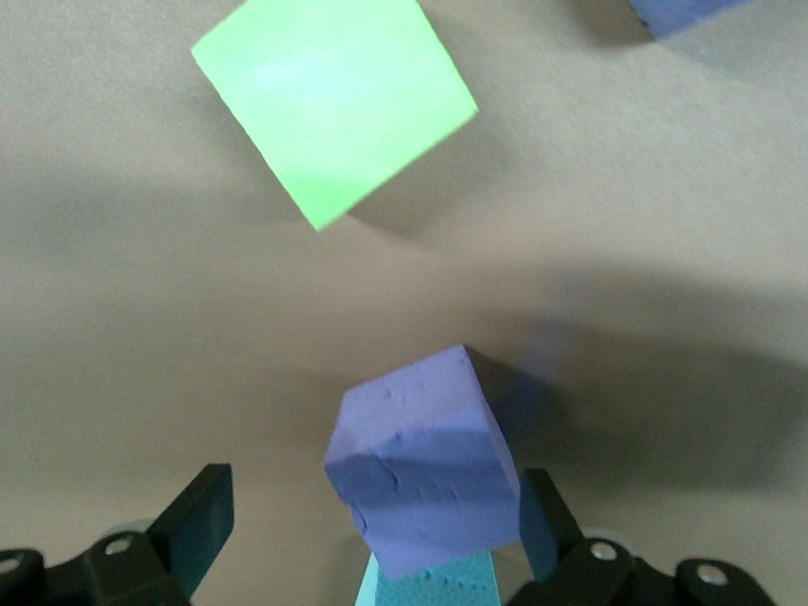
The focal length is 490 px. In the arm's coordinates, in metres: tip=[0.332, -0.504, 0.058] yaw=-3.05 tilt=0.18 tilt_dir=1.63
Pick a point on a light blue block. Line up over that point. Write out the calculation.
Light blue block: at (463, 581)
Going straight down, the gripper lands at: (378, 479)
Gap right in the picture ≈ 0.034 m
Gap up in the picture ≈ -0.068 m
Picture right, in the arm's axes = (cos(yaw), sin(yaw)) = (cos(-3.05), sin(-3.05)) = (-0.996, -0.091)
Picture up, in the arm's axes = (-sin(yaw), cos(yaw)) = (0.091, -0.996)
Move = gap right × picture right + gap up × picture up = 0.034 × (-0.996, -0.091) + (-0.068) × (0.091, -0.996) = (-0.040, 0.065) m
Target = tip + move = (0.332, -0.504) + (-0.040, 0.065) = (0.292, -0.439) m
Distance to move = √((-0.040)² + 0.065²) = 0.076 m
Lined up already (within 0.02 m)? 0.076 ≥ 0.02, so no
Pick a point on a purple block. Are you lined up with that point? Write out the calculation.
Purple block: at (419, 461)
Going straight down, the gripper lands at: (378, 479)
Gap right in the picture ≈ 0.015 m
Gap up in the picture ≈ 0.007 m
Picture right, in the arm's axes = (cos(yaw), sin(yaw)) = (cos(-3.05), sin(-3.05)) = (-0.996, -0.091)
Picture up, in the arm's axes = (-sin(yaw), cos(yaw)) = (0.091, -0.996)
Move = gap right × picture right + gap up × picture up = 0.015 × (-0.996, -0.091) + 0.007 × (0.091, -0.996) = (-0.014, -0.008) m
Target = tip + move = (0.332, -0.504) + (-0.014, -0.008) = (0.318, -0.512) m
Distance to move = √((-0.014)² + (-0.008)²) = 0.016 m
Lined up (within 0.02 m)? 0.016 < 0.02, so yes
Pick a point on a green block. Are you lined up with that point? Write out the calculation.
Green block: at (344, 89)
Going straight down, the gripper lands at: (378, 479)
Gap right in the picture ≈ -0.004 m
Gap up in the picture ≈ 0.126 m
Picture right, in the arm's axes = (cos(yaw), sin(yaw)) = (cos(-3.05), sin(-3.05)) = (-0.996, -0.091)
Picture up, in the arm's axes = (-sin(yaw), cos(yaw)) = (0.091, -0.996)
Move = gap right × picture right + gap up × picture up = -0.004 × (-0.996, -0.091) + 0.126 × (0.091, -0.996) = (0.015, -0.125) m
Target = tip + move = (0.332, -0.504) + (0.015, -0.125) = (0.347, -0.629) m
Distance to move = √(0.015² + (-0.125)²) = 0.126 m
Lined up (within 0.02 m)? 0.126 ≥ 0.02, so no
